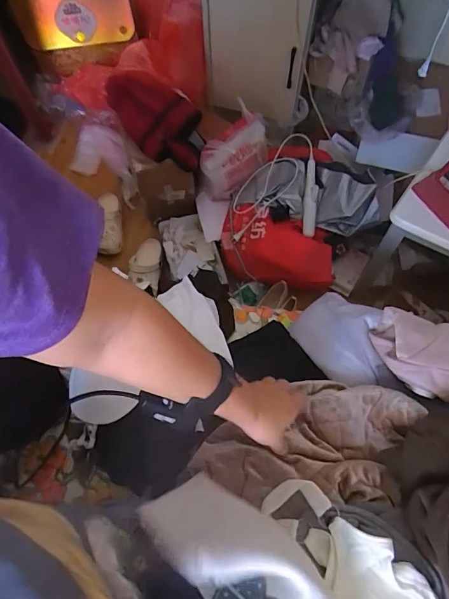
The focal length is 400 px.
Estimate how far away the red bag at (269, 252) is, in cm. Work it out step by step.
Endpoints: (220, 237), (332, 257)
Physical span ≈ 34.6 cm
Span in the image = √((332 − 220)² + (257 − 237)²) = 114 px
Depth = focal length × physical span / span in the image = 400 × 34.6 / 114 = 121.4 cm
